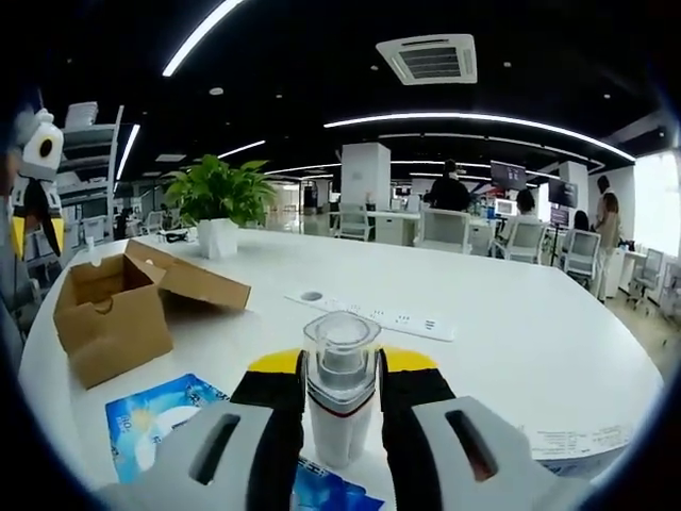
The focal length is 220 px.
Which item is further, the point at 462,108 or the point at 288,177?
the point at 288,177

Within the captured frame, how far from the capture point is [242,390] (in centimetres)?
6.3

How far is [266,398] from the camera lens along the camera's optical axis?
6.0 centimetres

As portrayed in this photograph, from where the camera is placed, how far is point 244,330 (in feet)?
0.918

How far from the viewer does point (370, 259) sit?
2.233ft

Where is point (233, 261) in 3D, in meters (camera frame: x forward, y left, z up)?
(0.625, 0.330, -0.031)

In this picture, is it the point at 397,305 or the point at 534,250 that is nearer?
the point at 397,305

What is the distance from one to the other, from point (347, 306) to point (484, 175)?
21.474 feet

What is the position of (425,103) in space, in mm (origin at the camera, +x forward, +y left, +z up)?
(2842, -1331, 2361)

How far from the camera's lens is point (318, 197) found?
561.8 centimetres

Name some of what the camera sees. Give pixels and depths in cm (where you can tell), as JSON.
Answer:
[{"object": "potted plant", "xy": [216, 202], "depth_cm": 59.7}, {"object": "small clear-capped bottle", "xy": [341, 389]}]

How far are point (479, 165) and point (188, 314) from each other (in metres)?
6.571

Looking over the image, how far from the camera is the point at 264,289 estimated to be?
1.423ft

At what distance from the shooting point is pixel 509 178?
2225 millimetres

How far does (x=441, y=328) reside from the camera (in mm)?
290

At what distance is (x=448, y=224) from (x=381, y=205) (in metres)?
3.928

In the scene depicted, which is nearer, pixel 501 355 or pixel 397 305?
pixel 501 355

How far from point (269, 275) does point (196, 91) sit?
3421 millimetres
